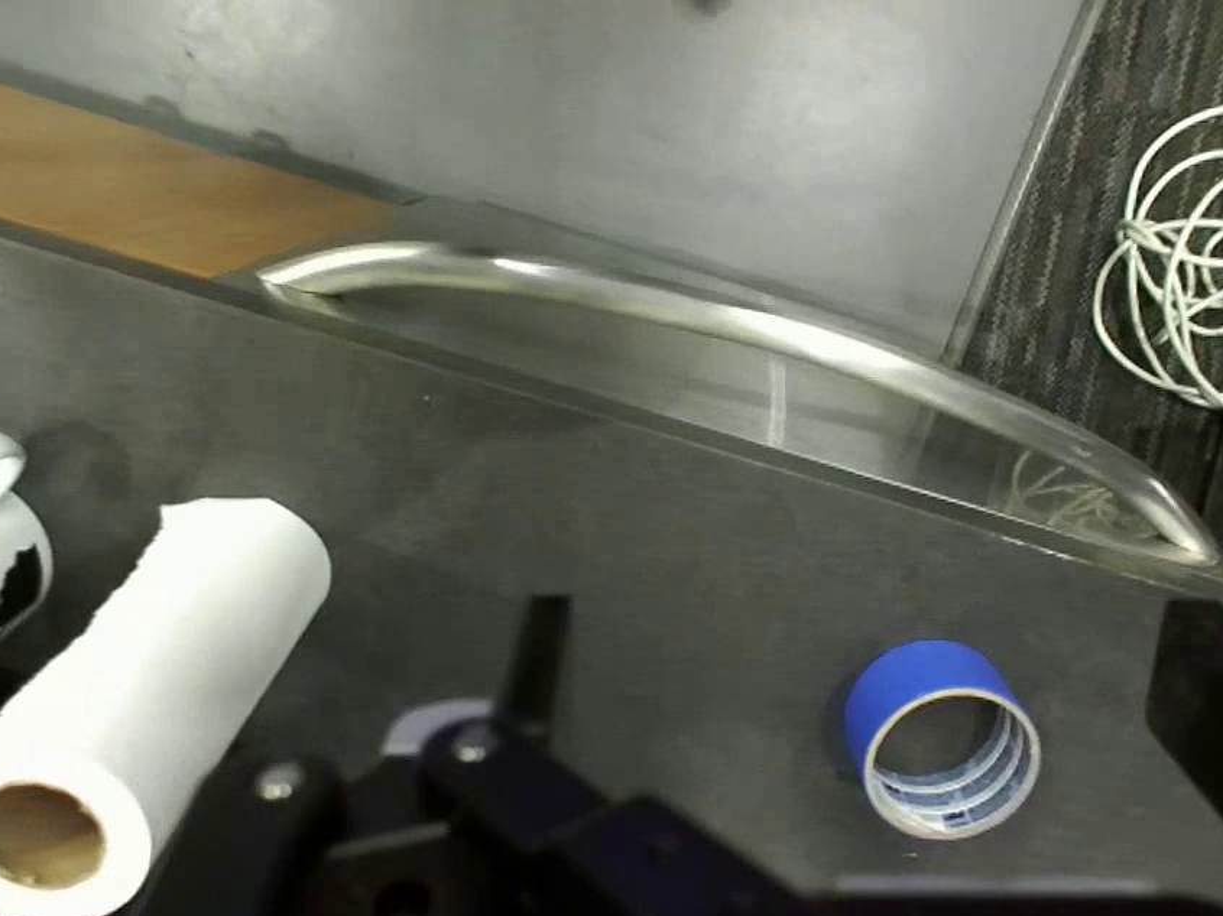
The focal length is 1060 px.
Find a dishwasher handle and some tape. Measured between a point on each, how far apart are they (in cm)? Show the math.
Dishwasher handle: pixel (385, 265), depth ≈ 54.4 cm
Tape: pixel (950, 804), depth ≈ 54.7 cm
Gap in the image plane ≈ 40.2 cm
Depth gap = 54.7 - 54.4 = 0.3 cm
Total distance = sqrt(gap in the image plane^2 + depth gap^2) = sqrt(40.2^2 + 0.3^2) = 40.2 cm
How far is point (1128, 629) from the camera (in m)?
0.537
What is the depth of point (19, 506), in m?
0.488
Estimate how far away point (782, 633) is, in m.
0.531
